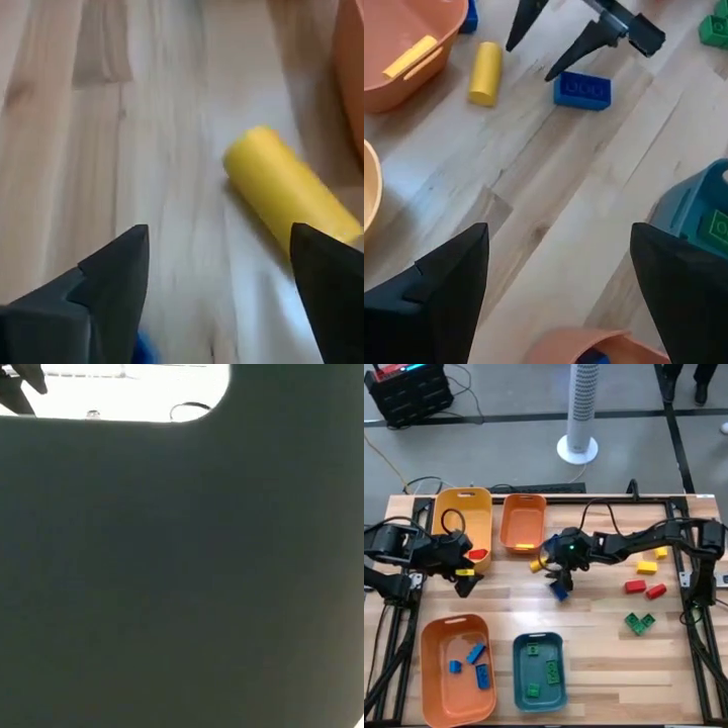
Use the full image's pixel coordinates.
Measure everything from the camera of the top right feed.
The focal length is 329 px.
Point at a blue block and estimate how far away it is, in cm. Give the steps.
Location: (561, 89)
Opposite edges: (553, 87), (611, 95)
Size in pixels = sqrt((611 - 553)**2 + (95 - 87)**2) = 59 px
Real size ~ 7.1 cm
Depth = focal length * real size / size in pixels = 329 * 7.1 / 59 = 39.6 cm
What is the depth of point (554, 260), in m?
0.345
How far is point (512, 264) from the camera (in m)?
0.332
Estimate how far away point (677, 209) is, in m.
0.327
